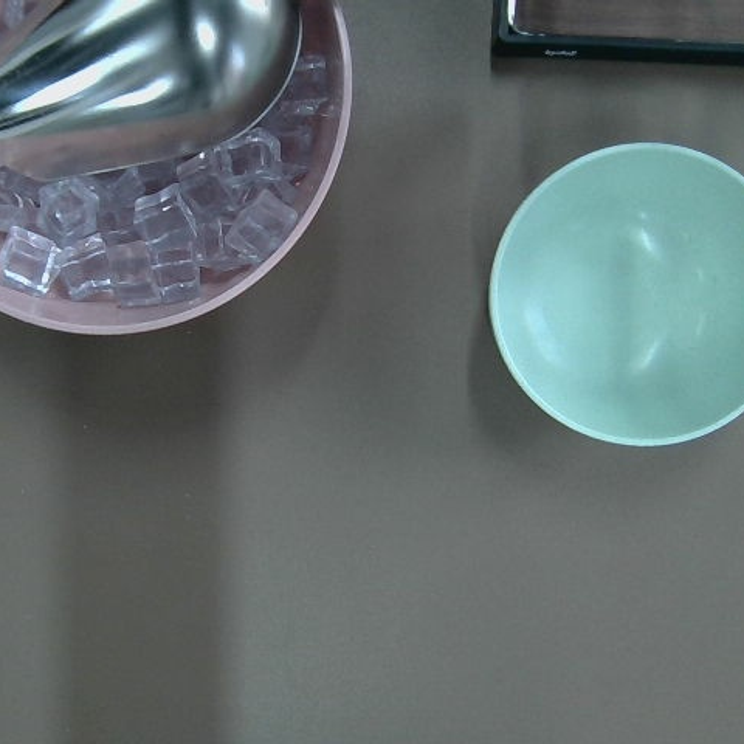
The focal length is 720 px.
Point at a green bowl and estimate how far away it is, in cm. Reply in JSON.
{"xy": [633, 293], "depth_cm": 37.1}
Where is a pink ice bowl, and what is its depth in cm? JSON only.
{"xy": [107, 293], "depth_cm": 34.1}
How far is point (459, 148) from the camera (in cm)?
38.1
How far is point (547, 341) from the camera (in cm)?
37.1
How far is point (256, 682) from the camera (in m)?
0.386
